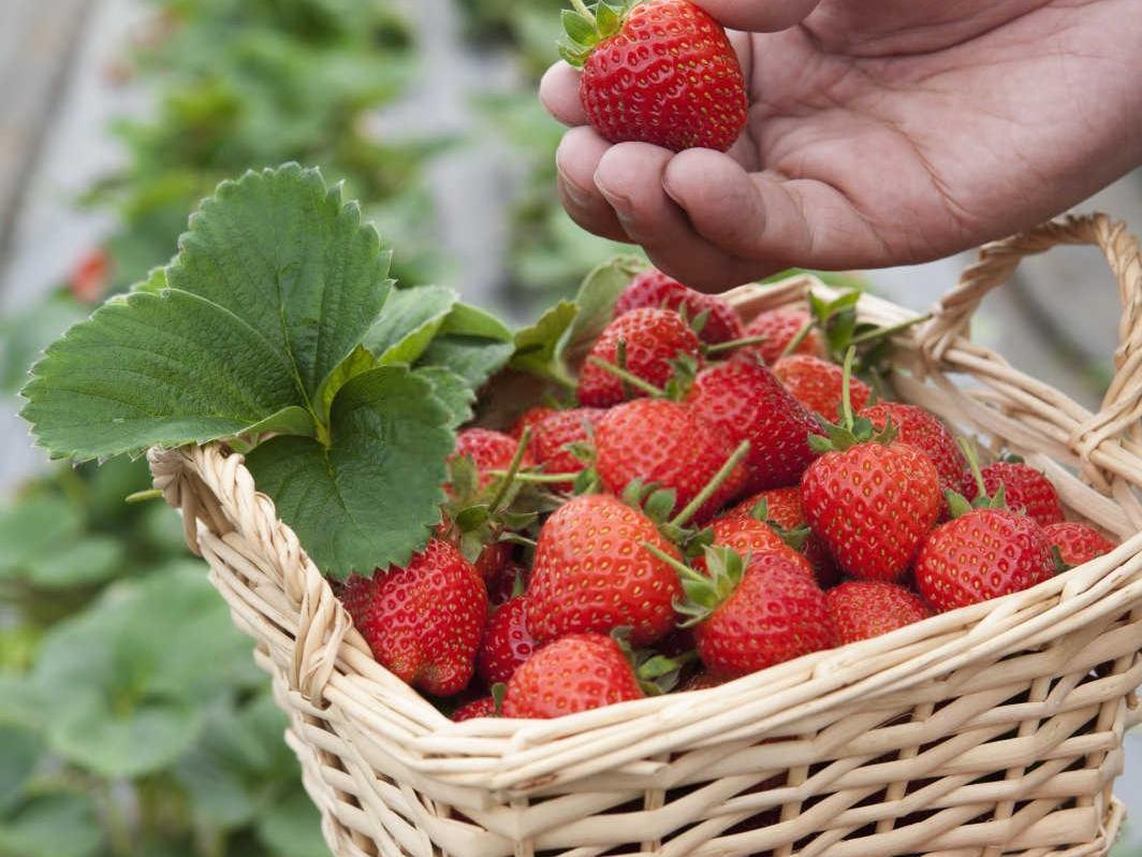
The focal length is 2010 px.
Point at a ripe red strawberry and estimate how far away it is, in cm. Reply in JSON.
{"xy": [756, 612], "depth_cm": 45.8}
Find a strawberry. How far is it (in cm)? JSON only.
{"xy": [869, 495], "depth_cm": 49.0}
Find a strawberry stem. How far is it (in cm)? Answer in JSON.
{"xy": [537, 477], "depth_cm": 51.9}
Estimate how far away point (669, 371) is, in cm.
56.1
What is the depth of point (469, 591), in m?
0.492
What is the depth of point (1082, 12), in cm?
54.6
